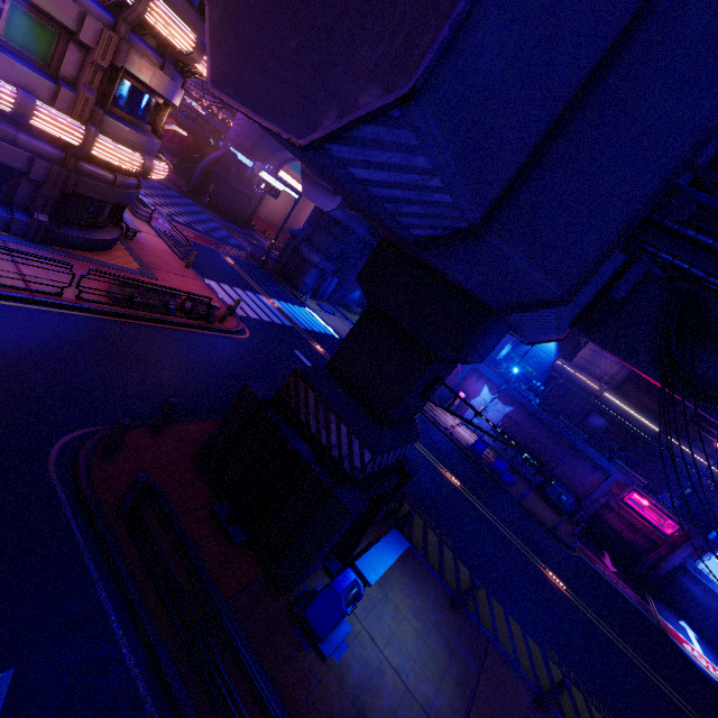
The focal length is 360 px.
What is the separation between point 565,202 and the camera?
529cm

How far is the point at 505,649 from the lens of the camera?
10.9 metres

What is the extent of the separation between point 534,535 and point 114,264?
976 inches

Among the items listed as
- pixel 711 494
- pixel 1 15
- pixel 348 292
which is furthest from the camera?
pixel 348 292

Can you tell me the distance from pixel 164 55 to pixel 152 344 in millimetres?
10738

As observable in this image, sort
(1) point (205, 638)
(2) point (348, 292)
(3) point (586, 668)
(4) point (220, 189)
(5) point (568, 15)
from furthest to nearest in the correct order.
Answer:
1. (4) point (220, 189)
2. (2) point (348, 292)
3. (3) point (586, 668)
4. (1) point (205, 638)
5. (5) point (568, 15)

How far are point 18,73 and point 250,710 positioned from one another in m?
17.3

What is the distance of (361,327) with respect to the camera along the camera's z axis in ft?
28.1

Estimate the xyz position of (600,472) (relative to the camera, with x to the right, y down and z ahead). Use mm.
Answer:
(17120, 8064, 25422)

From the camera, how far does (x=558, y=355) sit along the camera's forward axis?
4347 cm

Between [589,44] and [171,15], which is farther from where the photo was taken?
[171,15]

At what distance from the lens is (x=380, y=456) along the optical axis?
8.01 m

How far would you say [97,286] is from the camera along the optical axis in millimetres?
13562

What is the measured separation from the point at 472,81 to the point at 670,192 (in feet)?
14.2

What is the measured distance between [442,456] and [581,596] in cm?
883

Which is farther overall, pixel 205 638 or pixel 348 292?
pixel 348 292

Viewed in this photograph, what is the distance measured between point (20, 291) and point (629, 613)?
97.0ft

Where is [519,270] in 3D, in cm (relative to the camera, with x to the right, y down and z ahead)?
(255, -140, 569)

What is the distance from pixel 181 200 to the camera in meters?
36.7

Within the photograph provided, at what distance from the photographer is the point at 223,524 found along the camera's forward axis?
8242 millimetres

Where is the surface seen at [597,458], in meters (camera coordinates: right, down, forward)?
(16.82, 7.00, 25.33)

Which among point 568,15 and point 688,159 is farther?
point 688,159

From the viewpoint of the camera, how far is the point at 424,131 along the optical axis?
10.7ft
